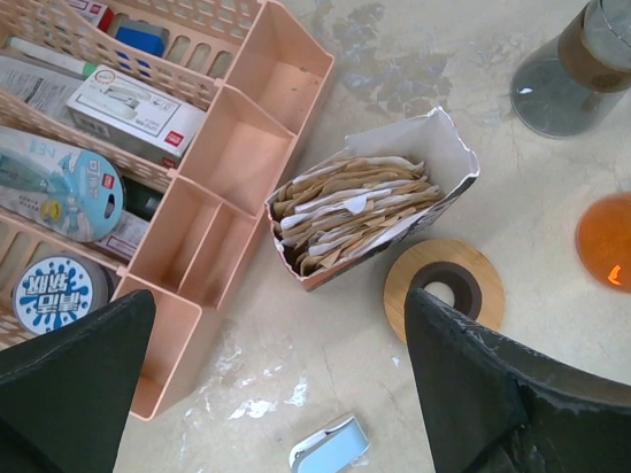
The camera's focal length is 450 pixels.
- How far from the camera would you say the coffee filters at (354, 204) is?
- It's roughly 27.5 centimetres from the lens.
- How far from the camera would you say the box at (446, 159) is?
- It's roughly 32.3 centimetres from the lens.
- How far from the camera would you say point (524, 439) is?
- It's roughly 7.4 centimetres from the lens.
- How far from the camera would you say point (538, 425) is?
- It's roughly 7.0 centimetres from the lens.
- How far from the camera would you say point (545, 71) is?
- It's roughly 38.2 centimetres from the lens.
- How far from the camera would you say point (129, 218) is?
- It's roughly 39.3 centimetres from the lens.
